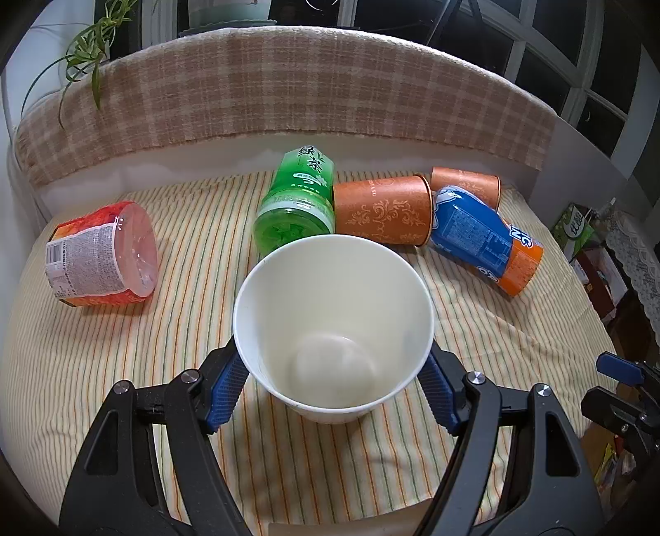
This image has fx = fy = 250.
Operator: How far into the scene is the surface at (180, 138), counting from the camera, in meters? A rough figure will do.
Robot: 0.24 meters
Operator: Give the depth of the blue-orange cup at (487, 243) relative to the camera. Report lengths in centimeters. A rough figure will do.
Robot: 20 centimeters
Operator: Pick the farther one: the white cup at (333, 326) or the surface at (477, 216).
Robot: the surface at (477, 216)
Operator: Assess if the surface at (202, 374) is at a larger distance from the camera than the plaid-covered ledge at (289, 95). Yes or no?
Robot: no
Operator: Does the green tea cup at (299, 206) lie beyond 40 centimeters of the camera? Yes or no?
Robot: no
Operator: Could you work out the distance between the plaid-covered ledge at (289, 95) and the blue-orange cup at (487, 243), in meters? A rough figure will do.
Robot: 0.26 meters
